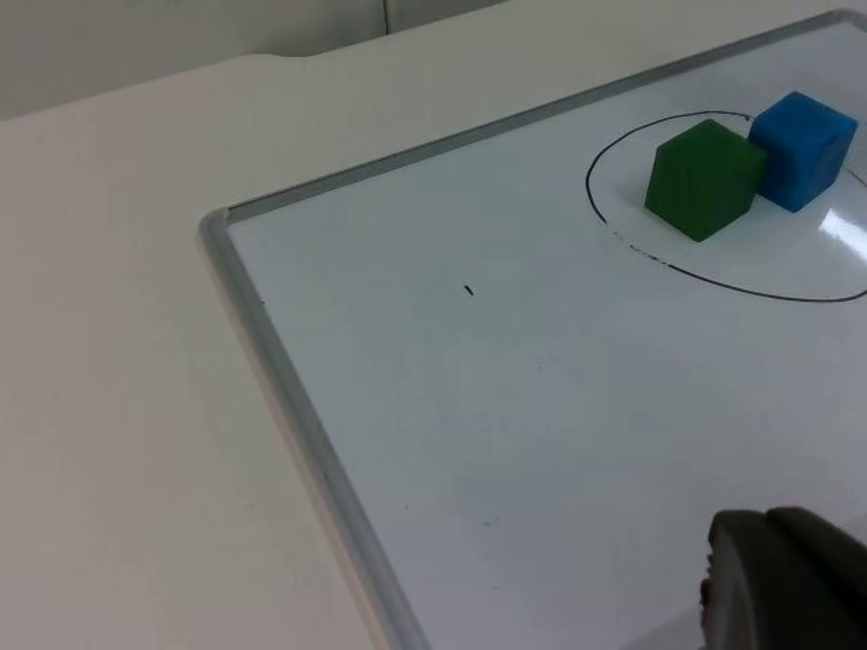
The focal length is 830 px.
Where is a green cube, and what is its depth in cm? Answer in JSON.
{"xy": [709, 169], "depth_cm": 52.0}
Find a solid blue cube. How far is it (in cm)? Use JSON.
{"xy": [805, 138], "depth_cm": 53.3}
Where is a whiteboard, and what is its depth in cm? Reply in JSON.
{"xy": [529, 392], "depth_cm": 47.3}
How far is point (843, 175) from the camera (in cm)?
59.1
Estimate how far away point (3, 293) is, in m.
0.536
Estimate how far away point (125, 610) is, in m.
0.396
